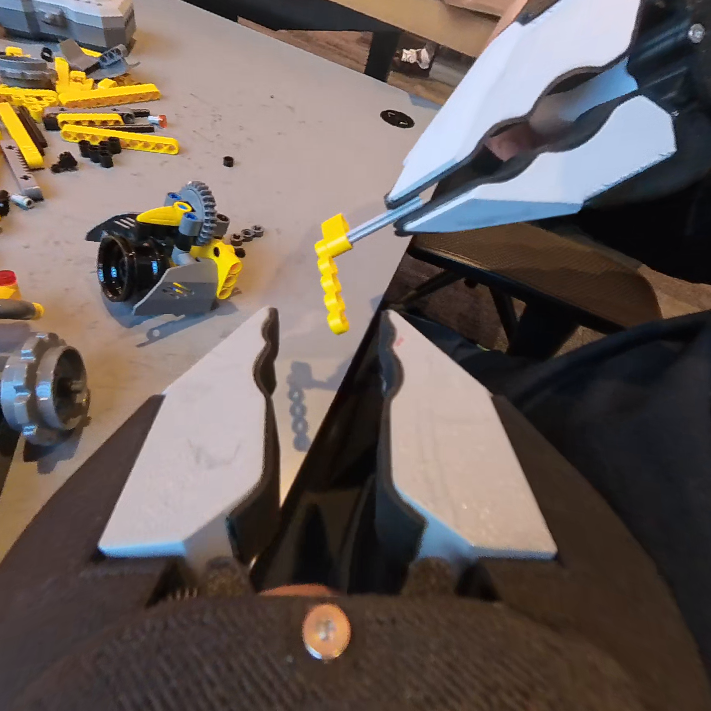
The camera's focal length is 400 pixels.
Along the viewing direction, how far away is the point at <252, 529>? Give it in millimetres. Just the number.
=> 71
the depth at the point at <192, 73>? Give it in millimetres. Just the number.
=> 349
Can you tell if the point at <666, 310> is closer to the camera than the point at <292, 340>?
=> Nope
Camera-to-point at <383, 47> range? Give it in millimetres. Just the number.
=> 1064
What is the distance between the camera and the point at <326, 196>? Give it in millimetres. Just the number.
=> 290
